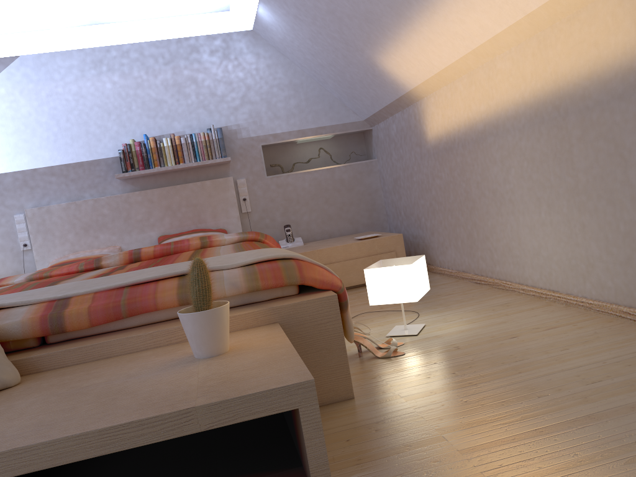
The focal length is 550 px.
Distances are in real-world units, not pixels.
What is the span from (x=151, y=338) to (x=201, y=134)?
9.92 feet

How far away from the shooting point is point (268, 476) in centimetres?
129

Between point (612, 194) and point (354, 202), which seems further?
point (354, 202)

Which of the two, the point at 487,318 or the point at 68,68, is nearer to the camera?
the point at 487,318

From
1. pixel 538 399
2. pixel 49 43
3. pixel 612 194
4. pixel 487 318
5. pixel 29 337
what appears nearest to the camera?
pixel 538 399

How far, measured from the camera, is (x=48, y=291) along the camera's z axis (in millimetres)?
2051

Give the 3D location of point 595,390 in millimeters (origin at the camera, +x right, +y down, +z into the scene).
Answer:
(800, 438, 1588)

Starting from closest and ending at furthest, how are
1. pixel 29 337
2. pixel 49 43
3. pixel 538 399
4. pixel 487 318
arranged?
pixel 538 399, pixel 29 337, pixel 487 318, pixel 49 43

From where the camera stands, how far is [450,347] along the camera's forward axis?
2223mm

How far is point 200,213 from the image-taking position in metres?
4.59

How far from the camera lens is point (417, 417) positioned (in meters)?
1.61

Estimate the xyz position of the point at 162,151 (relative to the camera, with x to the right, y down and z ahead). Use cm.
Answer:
(-125, -70, 443)

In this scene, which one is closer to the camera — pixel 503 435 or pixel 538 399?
pixel 503 435

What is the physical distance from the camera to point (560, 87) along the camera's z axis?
2.35 meters

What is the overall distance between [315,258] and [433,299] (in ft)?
3.40

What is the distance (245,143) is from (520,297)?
275 centimetres

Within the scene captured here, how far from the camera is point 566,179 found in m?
2.43

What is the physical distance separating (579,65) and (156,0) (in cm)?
323

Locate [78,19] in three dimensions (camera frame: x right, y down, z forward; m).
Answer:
(-1.87, -1.71, 4.31)

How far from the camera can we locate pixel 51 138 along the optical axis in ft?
14.6

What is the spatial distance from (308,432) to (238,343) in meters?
0.49

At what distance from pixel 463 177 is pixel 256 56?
2295mm

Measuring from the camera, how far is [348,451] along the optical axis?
1474 millimetres
